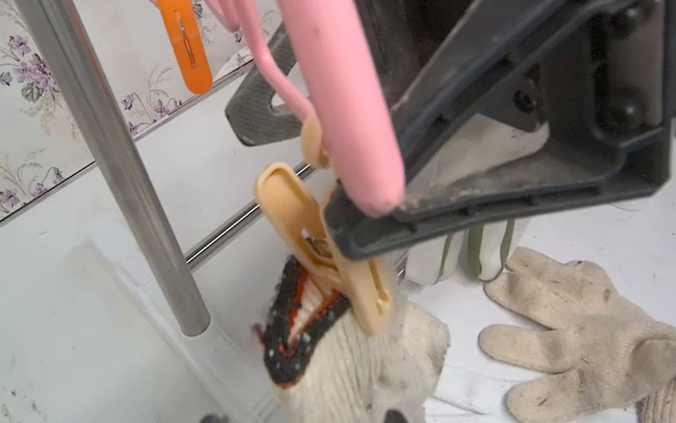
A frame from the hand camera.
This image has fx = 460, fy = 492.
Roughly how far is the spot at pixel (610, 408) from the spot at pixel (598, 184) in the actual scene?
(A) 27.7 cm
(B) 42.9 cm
A

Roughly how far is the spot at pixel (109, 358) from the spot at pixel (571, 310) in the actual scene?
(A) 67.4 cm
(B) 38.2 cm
B

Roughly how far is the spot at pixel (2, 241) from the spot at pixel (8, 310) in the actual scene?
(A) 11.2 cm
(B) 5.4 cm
A

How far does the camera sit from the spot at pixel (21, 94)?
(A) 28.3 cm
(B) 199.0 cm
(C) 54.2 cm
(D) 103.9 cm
C

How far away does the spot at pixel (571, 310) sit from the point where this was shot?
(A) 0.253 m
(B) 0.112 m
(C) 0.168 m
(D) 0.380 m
D

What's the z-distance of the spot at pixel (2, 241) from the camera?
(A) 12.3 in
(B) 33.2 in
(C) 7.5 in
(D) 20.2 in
D

